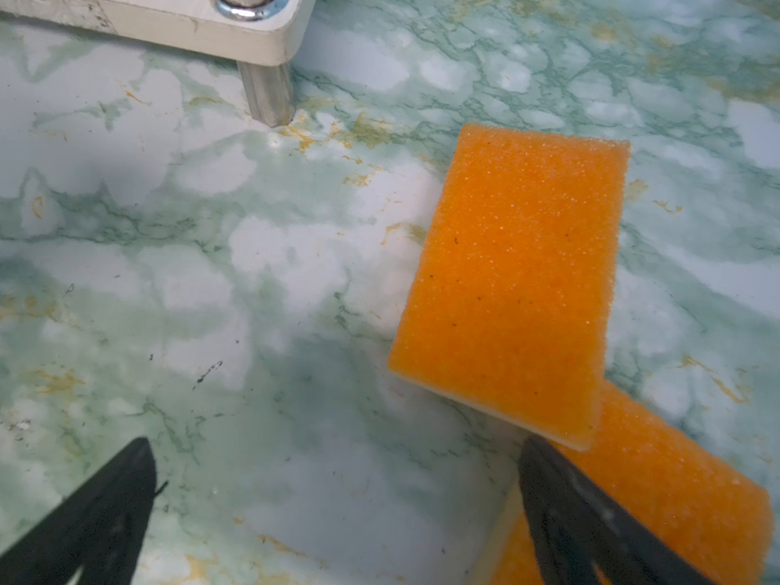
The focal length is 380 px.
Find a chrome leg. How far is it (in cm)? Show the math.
Position in the image: (267, 81)
Edge pixels: (246, 95), (292, 90)
Apparent size = sqrt((292 - 246)^2 + (95 - 90)^2) = 46 px
Real size: about 2.3 cm
Depth = focal length * real size / apparent size = 380 * 2.3 / 46 = 19.0 cm
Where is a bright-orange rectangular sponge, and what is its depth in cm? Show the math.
Position in the image: (506, 313)
Edge pixels: (490, 413), (524, 131)
Apparent size = sqrt((524 - 490)^2 + (413 - 131)^2) = 284 px
Real size: about 11.4 cm
Depth = focal length * real size / apparent size = 380 * 11.4 / 284 = 15.3 cm
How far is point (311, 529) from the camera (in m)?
0.140
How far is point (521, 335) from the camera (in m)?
0.135
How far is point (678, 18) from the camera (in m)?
0.237
